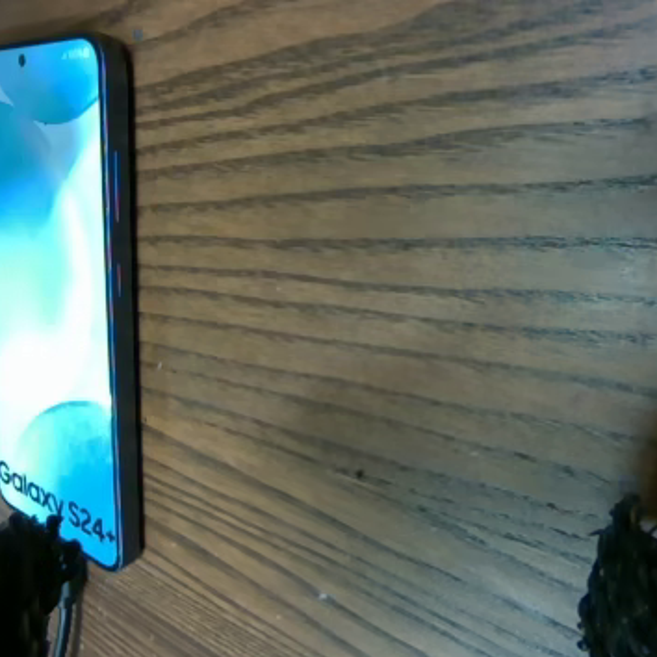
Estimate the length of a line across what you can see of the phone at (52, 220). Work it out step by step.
True size ≈ 15.4 cm
Edges: (44, 41), (69, 540)
Size in the image = sqrt((69 - 44)^2 + (540 - 41)^2) = 500 px
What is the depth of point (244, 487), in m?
0.16
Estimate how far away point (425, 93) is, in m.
0.12
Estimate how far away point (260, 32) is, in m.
0.13
